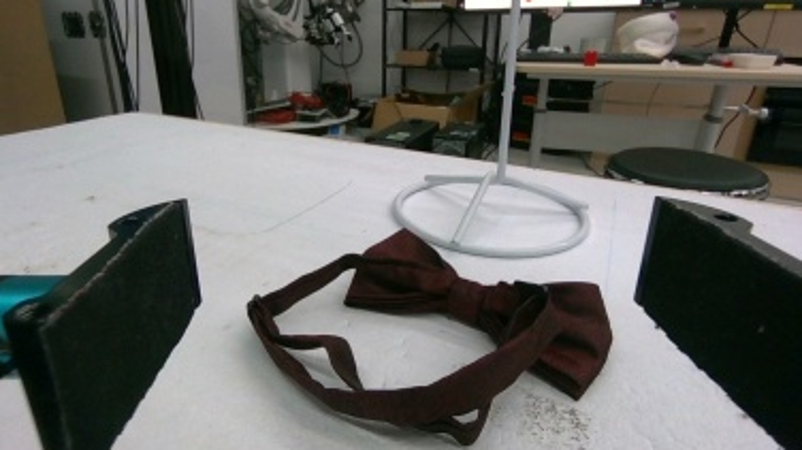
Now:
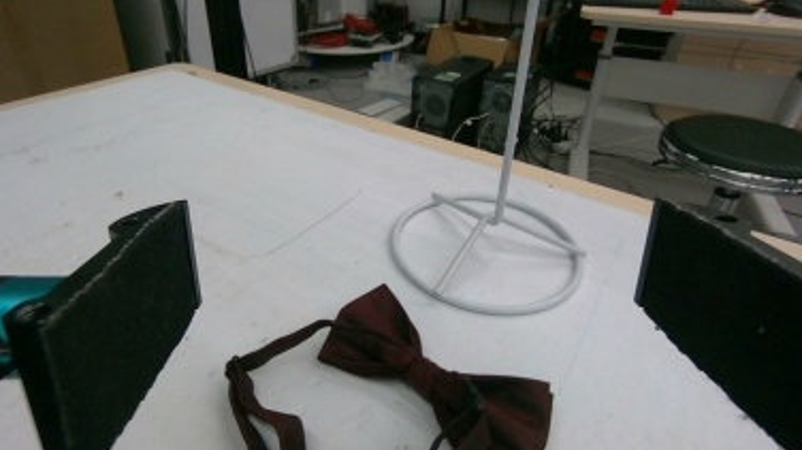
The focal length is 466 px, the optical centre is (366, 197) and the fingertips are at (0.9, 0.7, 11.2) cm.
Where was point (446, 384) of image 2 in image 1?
[495, 295]
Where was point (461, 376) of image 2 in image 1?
[511, 284]
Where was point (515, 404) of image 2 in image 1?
[568, 310]
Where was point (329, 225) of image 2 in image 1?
[326, 207]
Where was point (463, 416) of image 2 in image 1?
[526, 305]
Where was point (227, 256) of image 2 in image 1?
[222, 236]
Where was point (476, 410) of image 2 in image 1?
[541, 294]
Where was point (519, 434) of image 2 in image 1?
[582, 328]
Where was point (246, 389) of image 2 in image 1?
[274, 327]
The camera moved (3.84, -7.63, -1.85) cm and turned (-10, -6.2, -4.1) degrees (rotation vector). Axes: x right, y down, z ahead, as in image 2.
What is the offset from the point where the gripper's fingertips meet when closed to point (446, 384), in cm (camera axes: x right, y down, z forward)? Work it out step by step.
Match in image 1: (495, 295)
Lens distortion: small
With the camera's turn undone = (495, 295) rotated by (10, 6.2, 4.1) degrees = (543, 225)
Shift in y = 225 - 384 = -159 px
Pixels from centre = 225 - 197 = 28 px
Depth = (focal length × move down - pixels from centre × move ahead) / shift = (466 × (-7.63) - 28 × (-1.85)) / (-159) = (-3555.58 - (-51.8)) / (-159) = -3503.78 / (-159) = 22.0 cm
Right of the camera = (x - centre x) × depth / focal length = (446 - 366) × 22.0 / 466 = 3.8 cm
Down from the camera = (y - centre y) × depth / focal length = (384 - 197) × 22.0 / 466 = 8.8 cm
Offset = (right, down, depth) - fingertips = (3.8, 8.8, 22.0) - (0.9, 0.7, 11.2) = (2.9, 8.1, 10.8) cm
Between the fingers? no
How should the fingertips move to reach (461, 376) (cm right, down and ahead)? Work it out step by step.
Match in image 1: (511, 284)
Lens distortion: small
With the camera's turn undone = (511, 284) rotated by (10, 6.2, 4.1) degrees = (561, 216)
Shift in y = 216 - 376 = -160 px
Pixels from centre = 216 - 197 = 19 px
Depth = (focal length × move down - pixels from centre × move ahead) / shift = (466 × (-7.63) - 19 × (-1.85)) / (-160) = (-3555.58 - (-35.15)) / (-160) = -3520.43 / (-160) = 22.0 cm
Right of the camera = (x - centre x) × depth / focal length = (461 - 366) × 22.0 / 466 = 4.5 cm
Down from the camera = (y - centre y) × depth / focal length = (376 - 197) × 22.0 / 466 = 8.5 cm
Offset = (right, down, depth) - fingertips = (4.5, 8.5, 22.0) - (0.9, 0.7, 11.2) = (3.6, 7.8, 10.8) cm
Between the fingers? no
